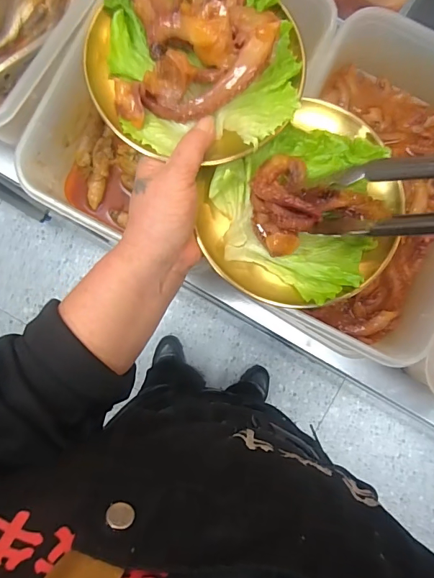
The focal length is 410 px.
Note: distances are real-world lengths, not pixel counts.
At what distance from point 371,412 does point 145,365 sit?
72.1 centimetres

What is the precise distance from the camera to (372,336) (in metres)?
0.455

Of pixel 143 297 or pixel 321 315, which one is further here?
pixel 321 315

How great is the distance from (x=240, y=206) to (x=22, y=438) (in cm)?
22.6

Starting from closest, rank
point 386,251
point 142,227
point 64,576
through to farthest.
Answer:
point 64,576 < point 142,227 < point 386,251

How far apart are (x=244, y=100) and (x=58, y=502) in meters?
0.293

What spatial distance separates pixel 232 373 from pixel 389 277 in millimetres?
872

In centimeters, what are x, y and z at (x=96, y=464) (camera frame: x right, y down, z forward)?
(-6.7, 9.8, 22.7)

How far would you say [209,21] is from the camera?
0.294 meters

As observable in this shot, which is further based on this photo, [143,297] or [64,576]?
[143,297]

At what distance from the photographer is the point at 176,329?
1283 mm

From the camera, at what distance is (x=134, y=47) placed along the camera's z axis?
1.080ft

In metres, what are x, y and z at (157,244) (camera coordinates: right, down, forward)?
(-0.041, -0.031, 0.288)

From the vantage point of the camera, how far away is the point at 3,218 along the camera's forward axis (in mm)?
1254

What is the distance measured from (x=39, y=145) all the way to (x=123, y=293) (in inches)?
8.07

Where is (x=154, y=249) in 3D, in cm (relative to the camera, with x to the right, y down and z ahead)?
(-4.4, -2.8, 28.8)

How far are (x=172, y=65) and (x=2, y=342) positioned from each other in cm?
23.1

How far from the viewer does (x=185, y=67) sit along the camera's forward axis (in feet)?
0.968

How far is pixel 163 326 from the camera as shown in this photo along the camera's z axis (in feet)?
4.191

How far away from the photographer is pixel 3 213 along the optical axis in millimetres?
1254

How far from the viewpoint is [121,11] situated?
318 mm

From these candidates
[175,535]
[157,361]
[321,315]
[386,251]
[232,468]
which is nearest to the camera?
[175,535]

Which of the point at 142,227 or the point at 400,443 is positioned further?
the point at 400,443
